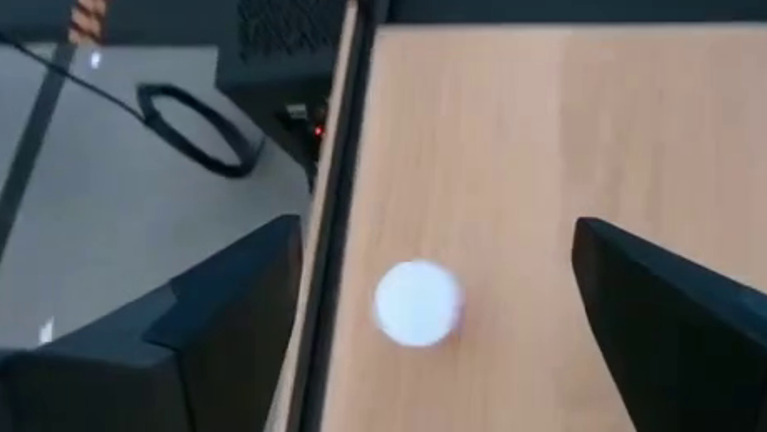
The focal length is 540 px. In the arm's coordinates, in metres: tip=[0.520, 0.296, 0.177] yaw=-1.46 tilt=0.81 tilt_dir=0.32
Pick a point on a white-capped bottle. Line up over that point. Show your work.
White-capped bottle: at (417, 302)
Spot straight below the gripper: (479, 327)
Gap right in the image ≈ -0.016 m
Gap up in the image ≈ 0.001 m
Image right, in the arm's axes = (cos(yaw), sin(yaw)) = (cos(-1.46), sin(-1.46)) = (0.111, -0.994)
Image up, in the arm's axes = (-sin(yaw), cos(yaw)) = (0.994, 0.111)
Move = gap right * image right + gap up * image up = -0.016 * (0.111, -0.994) + 0.001 * (0.994, 0.111) = (-0.001, 0.016) m
Goal = tip + move = (0.520, 0.296) + (-0.001, 0.016) = (0.519, 0.312) m
Length of the move = sqrt((-0.001)^2 + 0.016^2) = 0.016 m
Lined up to begin with (within 0.02 m)? 0.016 < 0.02, so yes
